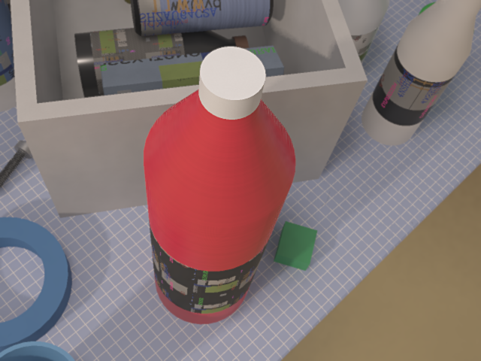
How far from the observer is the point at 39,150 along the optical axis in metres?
0.438

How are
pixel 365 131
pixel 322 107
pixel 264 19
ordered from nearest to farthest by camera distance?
pixel 322 107
pixel 264 19
pixel 365 131

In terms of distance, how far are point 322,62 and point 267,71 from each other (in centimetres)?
5.5

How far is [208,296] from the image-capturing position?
0.438m

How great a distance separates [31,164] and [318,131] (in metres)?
0.285

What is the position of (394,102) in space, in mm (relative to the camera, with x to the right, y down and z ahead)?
(151, -76, 567)

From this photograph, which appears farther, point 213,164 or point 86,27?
point 86,27

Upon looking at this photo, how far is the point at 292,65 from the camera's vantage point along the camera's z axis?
0.585 metres

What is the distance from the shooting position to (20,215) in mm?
549

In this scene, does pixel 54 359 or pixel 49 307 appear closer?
pixel 54 359

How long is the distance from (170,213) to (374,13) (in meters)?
0.315

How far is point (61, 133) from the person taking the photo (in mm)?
424

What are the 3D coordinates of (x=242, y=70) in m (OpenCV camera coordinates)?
(0.001, -0.050, 0.265)

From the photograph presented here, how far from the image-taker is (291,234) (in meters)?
0.547

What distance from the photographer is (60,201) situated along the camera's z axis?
520mm

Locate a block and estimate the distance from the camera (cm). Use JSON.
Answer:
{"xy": [295, 246], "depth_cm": 54.2}

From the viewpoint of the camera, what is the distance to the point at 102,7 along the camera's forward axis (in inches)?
26.29

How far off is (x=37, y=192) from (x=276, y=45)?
0.962 feet
